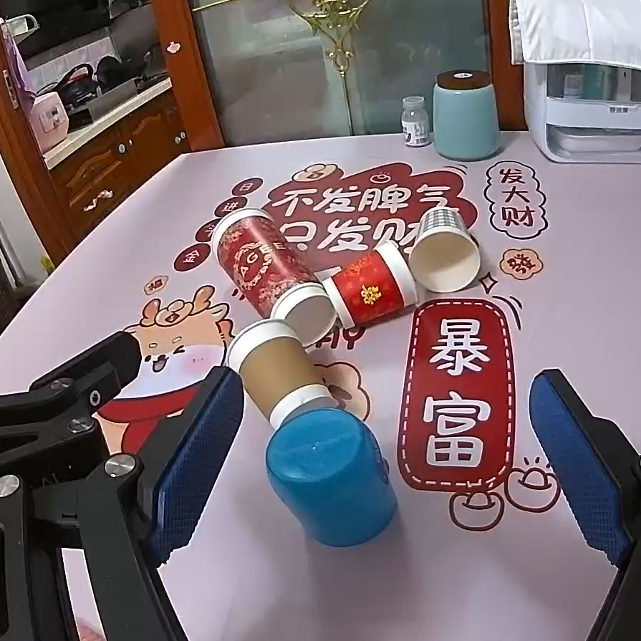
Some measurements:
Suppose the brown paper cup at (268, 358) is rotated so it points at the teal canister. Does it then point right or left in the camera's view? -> right
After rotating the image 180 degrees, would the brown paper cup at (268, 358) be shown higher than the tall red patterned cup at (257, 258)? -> yes
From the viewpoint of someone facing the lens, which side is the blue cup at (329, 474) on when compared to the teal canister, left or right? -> right
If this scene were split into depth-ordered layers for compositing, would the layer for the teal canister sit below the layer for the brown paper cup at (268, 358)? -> yes
